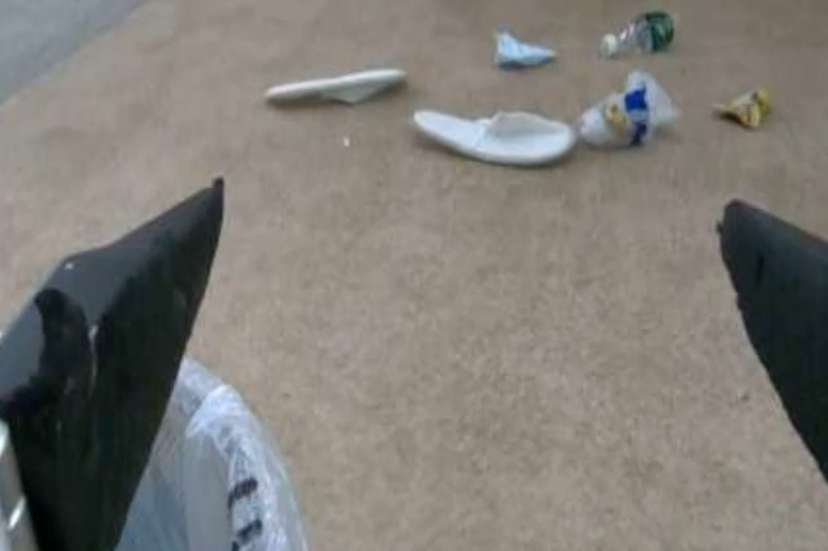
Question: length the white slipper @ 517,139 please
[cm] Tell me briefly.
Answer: Around 22.7 cm long.

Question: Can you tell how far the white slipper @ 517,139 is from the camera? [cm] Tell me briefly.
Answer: 99.4 cm, roughly.

